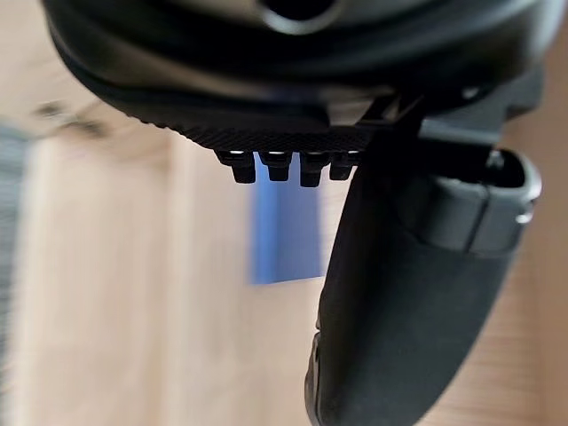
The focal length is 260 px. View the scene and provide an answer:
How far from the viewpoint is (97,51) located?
4.5cm

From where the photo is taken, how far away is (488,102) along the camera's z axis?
0.048m

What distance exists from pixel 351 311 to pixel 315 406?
0.039 meters

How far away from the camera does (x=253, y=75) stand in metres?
0.046

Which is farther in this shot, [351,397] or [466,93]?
[351,397]

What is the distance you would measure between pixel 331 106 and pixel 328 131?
0.011 m

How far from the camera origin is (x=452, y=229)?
47 millimetres

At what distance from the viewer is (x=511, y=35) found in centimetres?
3.9

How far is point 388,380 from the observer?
62 millimetres

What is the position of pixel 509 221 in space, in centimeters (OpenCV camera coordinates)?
(3.6, -0.1, 4.5)

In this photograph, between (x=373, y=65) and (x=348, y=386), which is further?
(x=348, y=386)

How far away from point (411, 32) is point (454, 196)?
26 mm

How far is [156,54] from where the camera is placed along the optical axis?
0.044m

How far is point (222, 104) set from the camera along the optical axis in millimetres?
53

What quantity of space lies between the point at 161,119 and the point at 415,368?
3.10 inches

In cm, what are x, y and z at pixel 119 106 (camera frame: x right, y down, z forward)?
(-3.7, -2.4, 5.5)

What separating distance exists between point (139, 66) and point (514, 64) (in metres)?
0.063

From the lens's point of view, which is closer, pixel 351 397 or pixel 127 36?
pixel 127 36

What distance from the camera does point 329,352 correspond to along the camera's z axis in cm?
7.0

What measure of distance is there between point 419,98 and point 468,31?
1.1 centimetres

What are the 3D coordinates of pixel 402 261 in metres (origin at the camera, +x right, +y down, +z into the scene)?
(0.020, 0.007, 0.051)
